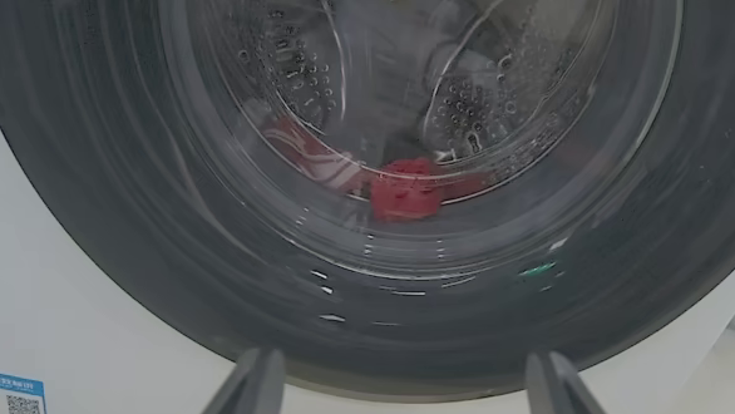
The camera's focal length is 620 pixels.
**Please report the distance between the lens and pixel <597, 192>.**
Around 38.7 cm.

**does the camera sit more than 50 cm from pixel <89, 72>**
Nope

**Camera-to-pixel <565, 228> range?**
Depth: 39.6 cm.

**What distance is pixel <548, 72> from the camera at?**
Looks like 39.5 cm.

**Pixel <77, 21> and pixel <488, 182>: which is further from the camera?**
Pixel <488, 182> is farther.

